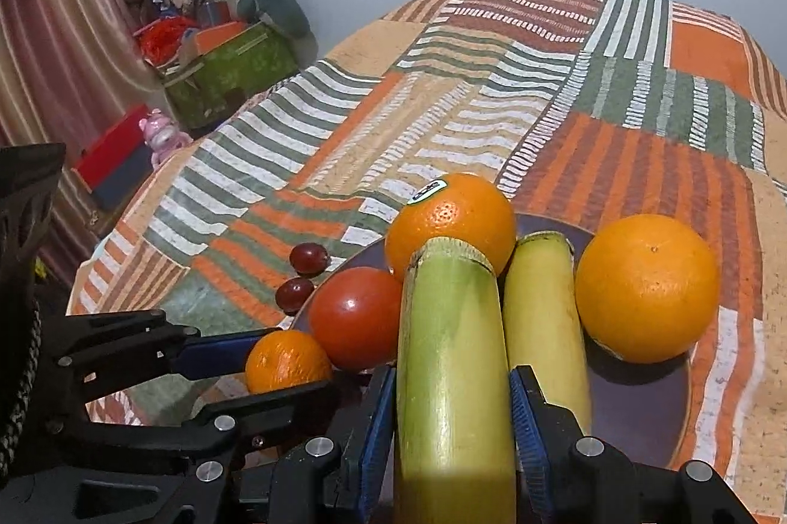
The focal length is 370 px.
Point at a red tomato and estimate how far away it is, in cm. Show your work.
Location: (355, 310)
Edges: (349, 370), (357, 267)
Size in the image = √((357 − 349)² + (370 − 267)²) = 103 px
Real size ≈ 4.6 cm
Depth = focal length × real size / size in the image = 370 × 4.6 / 103 = 16.5 cm
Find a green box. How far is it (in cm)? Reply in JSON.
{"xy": [248, 63], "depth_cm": 109.8}
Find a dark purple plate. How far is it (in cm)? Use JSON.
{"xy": [639, 405], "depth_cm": 13.8}
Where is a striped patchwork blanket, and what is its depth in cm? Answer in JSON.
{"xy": [599, 107], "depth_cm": 30.3}
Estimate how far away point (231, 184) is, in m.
0.30
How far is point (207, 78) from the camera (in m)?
1.00
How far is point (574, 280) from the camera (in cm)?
16.1
